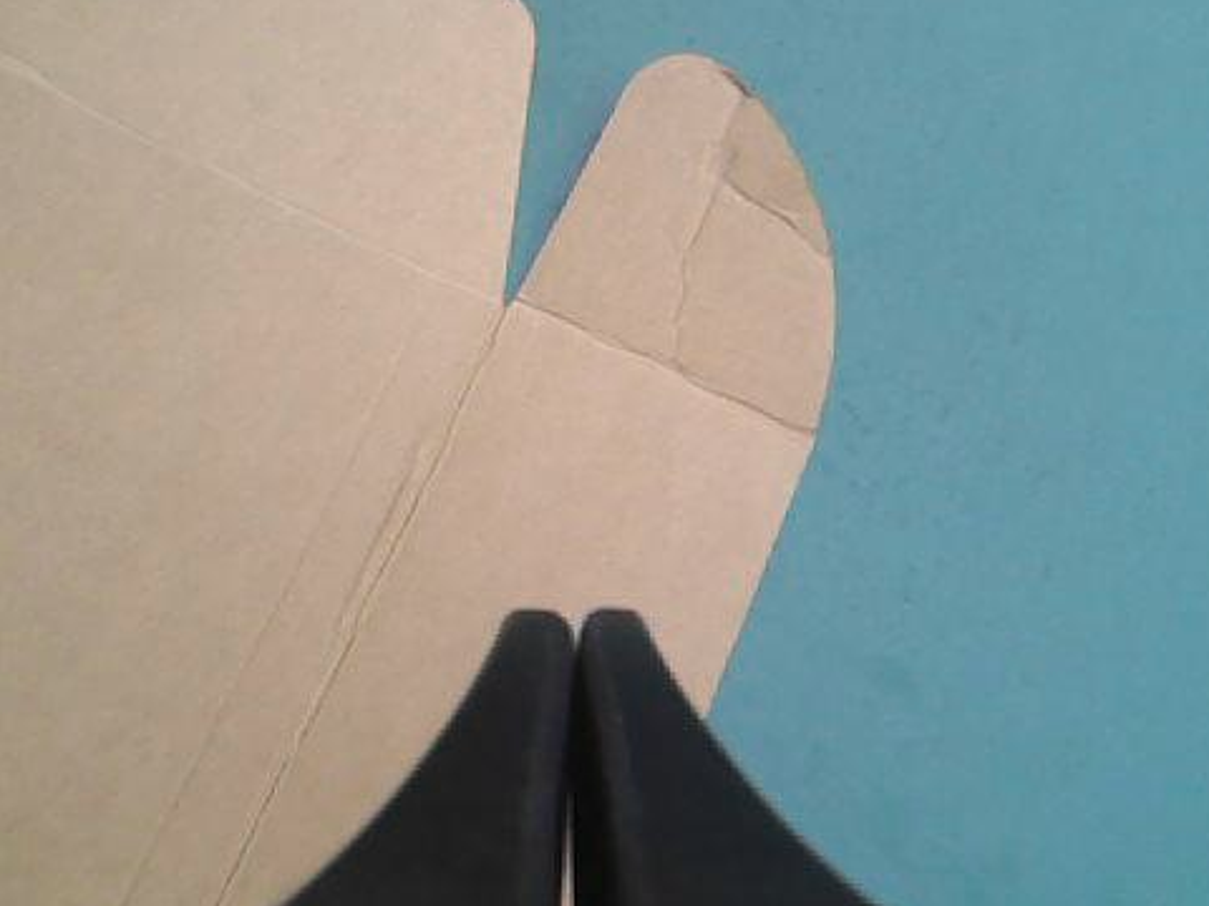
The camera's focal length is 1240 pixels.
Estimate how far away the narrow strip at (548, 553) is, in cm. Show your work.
True span ≈ 9.7 cm
Edges: (426, 494), (734, 644)
Span in the image = √((734 - 426)² + (644 - 494)²) = 343 px
Distance = focal length · true span / span in the image = 1240 · 9.7 / 343 = 35.1 cm
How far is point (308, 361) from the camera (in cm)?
36.0
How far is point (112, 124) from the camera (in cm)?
36.9
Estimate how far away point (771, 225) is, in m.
0.38
